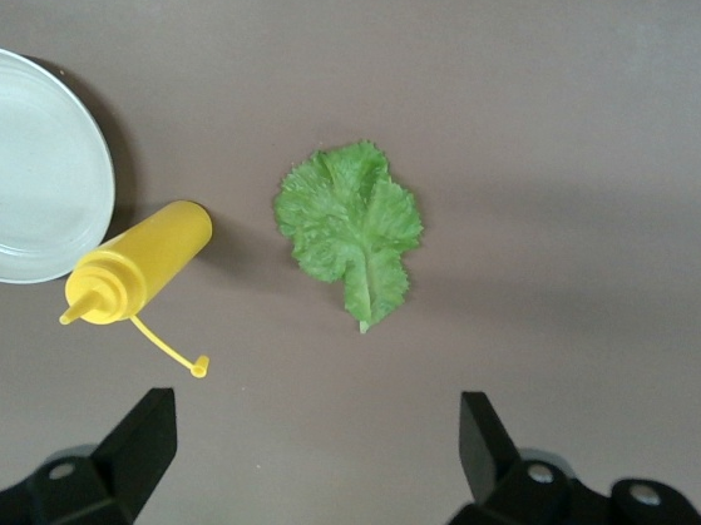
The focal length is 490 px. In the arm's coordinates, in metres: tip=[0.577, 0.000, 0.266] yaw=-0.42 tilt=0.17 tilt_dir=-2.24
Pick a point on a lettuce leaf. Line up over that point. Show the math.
Lettuce leaf: pixel (349, 221)
Where the gripper would land: (350, 216)
Gap right in the image ≈ -0.001 m
Gap up in the image ≈ -0.004 m
Image right, in the arm's axes = (cos(yaw), sin(yaw)) = (cos(-0.42), sin(-0.42)) = (0.913, -0.408)
Image up, in the arm's axes = (-sin(yaw), cos(yaw)) = (0.408, 0.913)
Move = gap right × image right + gap up × image up = -0.001 × (0.913, -0.408) + (-0.004) × (0.408, 0.913) = (-0.003, -0.003) m
Target = tip + move = (0.577, 0.000) + (-0.003, -0.003) = (0.574, -0.003) m
Distance to move = √((-0.003)² + (-0.003)²) = 0.004 m
Lined up to begin with (within 0.02 m)? 0.004 < 0.02, so yes
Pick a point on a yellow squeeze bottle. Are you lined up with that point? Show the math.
Yellow squeeze bottle: pixel (121, 275)
Where the gripper would land: (350, 216)
Gap right in the image ≈ -0.131 m
Gap up in the image ≈ -0.003 m
Image right, in the arm's axes = (cos(yaw), sin(yaw)) = (cos(-0.42), sin(-0.42)) = (0.913, -0.408)
Image up, in the arm's axes = (-sin(yaw), cos(yaw)) = (0.408, 0.913)
Move = gap right × image right + gap up × image up = -0.131 × (0.913, -0.408) + (-0.003) × (0.408, 0.913) = (-0.121, 0.051) m
Target = tip + move = (0.577, 0.000) + (-0.121, 0.051) = (0.456, 0.051) m
Distance to move = √((-0.121)² + 0.051²) = 0.131 m
Lined up (within 0.02 m)? 0.131 ≥ 0.02, so no
